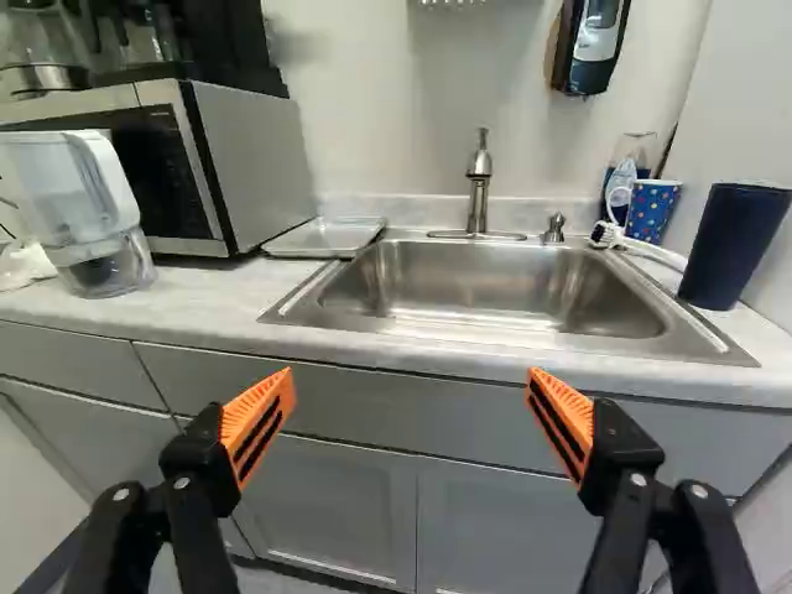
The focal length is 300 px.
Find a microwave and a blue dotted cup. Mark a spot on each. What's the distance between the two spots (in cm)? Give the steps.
Microwave: pixel (236, 162), depth ≈ 57.0 cm
Blue dotted cup: pixel (652, 210), depth ≈ 61.9 cm
Offset across the image ≈ 85.5 cm
Depth offset = 61.9 - 57.0 = 4.9 cm
Straight-line distance = √(offset across the image² + depth offset²) = √(85.5² + 4.9²) = 85.6 cm
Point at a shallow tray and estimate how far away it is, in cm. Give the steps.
Pixel: (324, 236)
Opposite edges: (275, 237), (375, 237)
Size in the image = 375 - 275 = 100 px
True size ≈ 24.3 cm
Depth = focal length × true size / size in the image = 300 × 24.3 / 100 = 72.9 cm
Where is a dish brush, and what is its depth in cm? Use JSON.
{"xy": [656, 254], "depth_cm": 59.6}
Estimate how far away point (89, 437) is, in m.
0.64
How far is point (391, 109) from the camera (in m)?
0.77
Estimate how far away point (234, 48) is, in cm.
56.4
